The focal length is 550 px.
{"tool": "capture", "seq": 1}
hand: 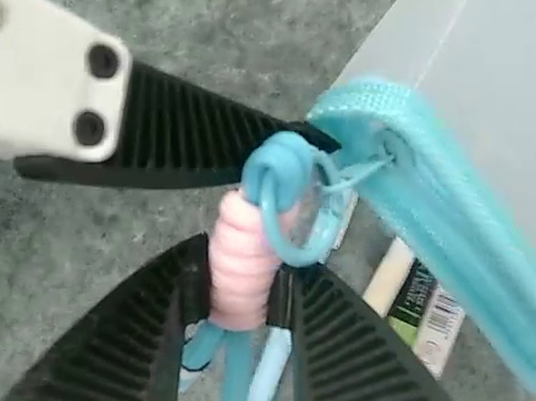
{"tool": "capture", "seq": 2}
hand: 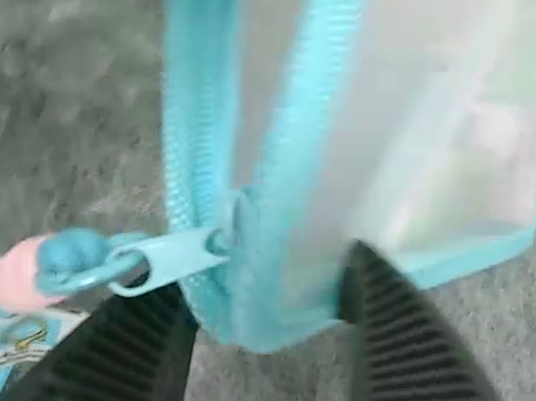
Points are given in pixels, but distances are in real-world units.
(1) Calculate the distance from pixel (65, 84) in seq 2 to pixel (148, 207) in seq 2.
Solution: 4.9 cm
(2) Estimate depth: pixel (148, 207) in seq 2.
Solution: 19.0 cm
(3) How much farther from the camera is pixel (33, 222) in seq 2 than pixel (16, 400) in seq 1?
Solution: 9.5 cm
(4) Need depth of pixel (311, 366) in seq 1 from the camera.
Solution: 9.5 cm
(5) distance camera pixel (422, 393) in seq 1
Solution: 8.7 cm
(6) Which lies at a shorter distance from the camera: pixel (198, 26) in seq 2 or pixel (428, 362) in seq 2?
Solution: Pixel (428, 362) in seq 2
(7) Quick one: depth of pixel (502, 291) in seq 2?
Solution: 25.5 cm
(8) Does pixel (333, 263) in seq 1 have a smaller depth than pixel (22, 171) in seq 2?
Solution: No
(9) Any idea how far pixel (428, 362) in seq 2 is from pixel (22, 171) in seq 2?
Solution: 13.7 cm
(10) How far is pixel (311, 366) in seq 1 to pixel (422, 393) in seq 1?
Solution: 1.9 cm
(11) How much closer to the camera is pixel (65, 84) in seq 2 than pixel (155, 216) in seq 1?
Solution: 6.4 cm
